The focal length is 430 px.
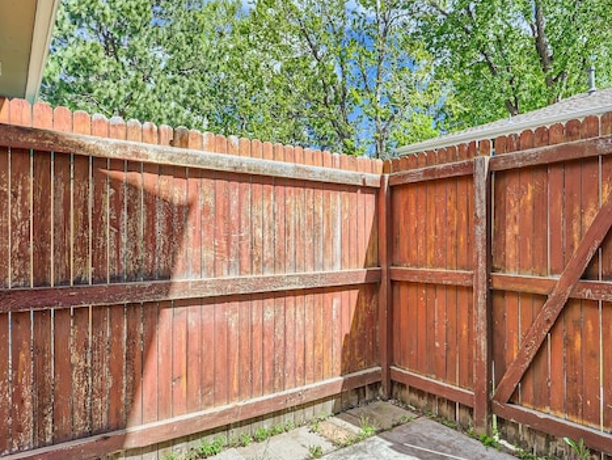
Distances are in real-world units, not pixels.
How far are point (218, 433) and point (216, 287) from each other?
100 cm

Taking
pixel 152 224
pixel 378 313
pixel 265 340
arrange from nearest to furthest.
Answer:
pixel 152 224 < pixel 265 340 < pixel 378 313

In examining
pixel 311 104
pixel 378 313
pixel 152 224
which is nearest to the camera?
pixel 152 224

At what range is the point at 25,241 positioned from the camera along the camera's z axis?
7.31ft

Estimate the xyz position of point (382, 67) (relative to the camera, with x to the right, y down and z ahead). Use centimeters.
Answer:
(206, -440, 1165)

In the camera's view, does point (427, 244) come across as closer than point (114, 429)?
No

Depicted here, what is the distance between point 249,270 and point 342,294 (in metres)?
0.93

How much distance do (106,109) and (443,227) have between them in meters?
10.6

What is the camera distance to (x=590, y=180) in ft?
8.32

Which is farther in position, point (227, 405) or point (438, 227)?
point (438, 227)

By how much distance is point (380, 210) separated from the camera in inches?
150

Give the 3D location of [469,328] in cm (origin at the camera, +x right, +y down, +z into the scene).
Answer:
(121, 73, 316)

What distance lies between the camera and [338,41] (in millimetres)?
12008

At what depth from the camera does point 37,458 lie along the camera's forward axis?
2.21 m

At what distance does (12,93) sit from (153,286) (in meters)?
5.42

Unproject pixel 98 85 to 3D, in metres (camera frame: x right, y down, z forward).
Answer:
(-5.35, -3.71, 11.08)

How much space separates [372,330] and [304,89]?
9.71 m

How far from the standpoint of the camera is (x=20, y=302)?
7.13 ft

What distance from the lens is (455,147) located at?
3342mm

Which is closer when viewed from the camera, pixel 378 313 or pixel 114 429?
pixel 114 429

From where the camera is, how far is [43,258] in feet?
7.46

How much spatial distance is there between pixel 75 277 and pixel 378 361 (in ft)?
8.44

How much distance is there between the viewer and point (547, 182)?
9.05ft
